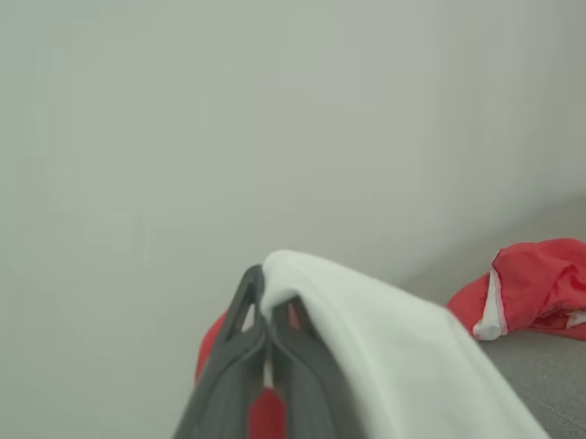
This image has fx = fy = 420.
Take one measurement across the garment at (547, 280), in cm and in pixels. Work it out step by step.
Physical span ≈ 11.3 cm
Endpoints: (546, 332), (549, 240)
Span in pixels = √((549 − 546)² + (332 − 240)²) = 92 px
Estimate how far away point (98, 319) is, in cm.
54.2
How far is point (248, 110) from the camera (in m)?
0.568
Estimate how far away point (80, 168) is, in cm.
47.6
